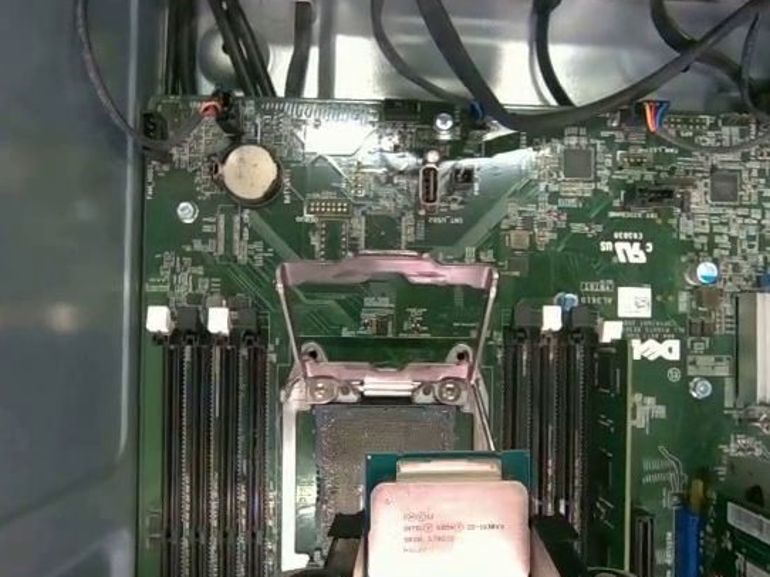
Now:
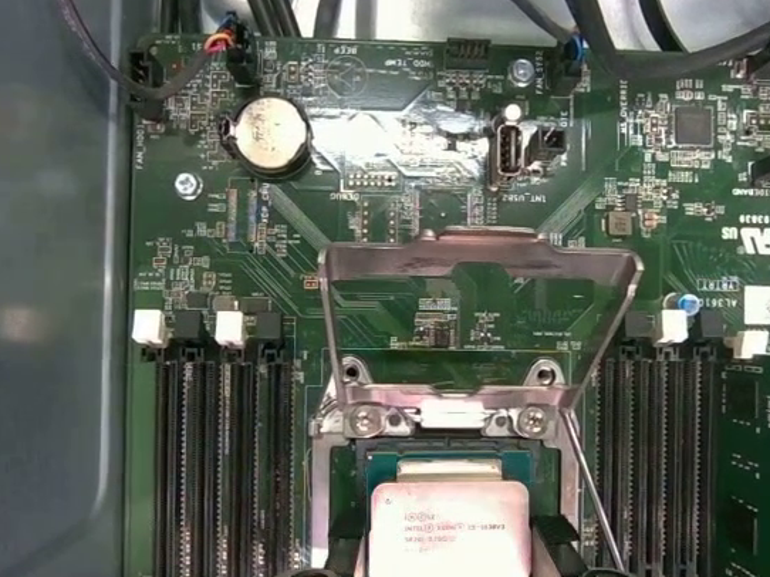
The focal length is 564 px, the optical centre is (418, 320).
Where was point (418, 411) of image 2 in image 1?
[362, 383]
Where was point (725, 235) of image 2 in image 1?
[602, 247]
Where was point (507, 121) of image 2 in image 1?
[428, 163]
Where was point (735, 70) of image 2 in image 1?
[611, 120]
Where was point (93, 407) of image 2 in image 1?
[116, 379]
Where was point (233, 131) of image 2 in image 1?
[221, 170]
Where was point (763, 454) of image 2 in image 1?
[615, 413]
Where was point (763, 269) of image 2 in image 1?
[633, 274]
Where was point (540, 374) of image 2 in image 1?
[458, 356]
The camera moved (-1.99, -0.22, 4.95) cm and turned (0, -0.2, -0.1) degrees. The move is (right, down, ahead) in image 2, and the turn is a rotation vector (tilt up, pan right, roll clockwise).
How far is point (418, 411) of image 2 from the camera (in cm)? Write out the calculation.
Match in image 1: (362, 383)
Lens distortion: small
Corrected for the turn = (362, 383) rotated by (0, 0.2, 0.1) degrees = (364, 383)
Shift in x = 364 - 418 = -54 px
Pixels from centre = 364 - 418 = -54 px
Depth = (focal length * move right - pixels from centre * move ahead) / shift = (564 * (-1.99) - (-54) * 4.95) / (-54) = (-1122.36 - (-267.3)) / (-54) = -855.06 / (-54) = 15.8 cm
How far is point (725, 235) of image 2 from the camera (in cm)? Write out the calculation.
Match in image 1: (602, 247)
Lens distortion: small
Corrected for the turn = (602, 247) rotated by (0, 0.2, 0.1) degrees = (604, 247)
Shift in x = 604 - 725 = -121 px
Pixels from centre = 604 - 418 = 186 px
Depth = (focal length * move right - pixels from centre * move ahead) / shift = (564 * (-1.99) - 186 * 4.95) / (-121) = (-1122.36 - 920.7) / (-121) = -2043.06 / (-121) = 16.9 cm
